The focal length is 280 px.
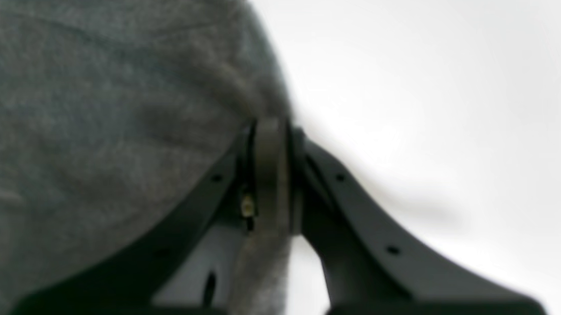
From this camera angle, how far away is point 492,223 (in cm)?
12.5

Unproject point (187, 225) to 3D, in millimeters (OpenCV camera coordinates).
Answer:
(-21, 16, 64)

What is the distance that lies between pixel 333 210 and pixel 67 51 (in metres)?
0.13

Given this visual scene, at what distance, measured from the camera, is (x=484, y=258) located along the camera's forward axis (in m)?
0.13

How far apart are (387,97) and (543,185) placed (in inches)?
3.05

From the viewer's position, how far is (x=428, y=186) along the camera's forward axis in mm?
130

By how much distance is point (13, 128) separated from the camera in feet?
0.39

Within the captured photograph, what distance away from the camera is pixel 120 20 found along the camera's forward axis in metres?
0.12

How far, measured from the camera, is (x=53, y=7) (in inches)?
4.52

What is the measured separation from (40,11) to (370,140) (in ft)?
0.51

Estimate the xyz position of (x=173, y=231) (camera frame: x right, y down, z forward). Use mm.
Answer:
(-24, 16, 62)

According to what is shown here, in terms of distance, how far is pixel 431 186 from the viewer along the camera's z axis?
130 millimetres

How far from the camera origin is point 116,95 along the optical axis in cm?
11.8

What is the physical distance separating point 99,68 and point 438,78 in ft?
0.49

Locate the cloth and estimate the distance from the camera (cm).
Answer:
(81,121), 11.8 cm
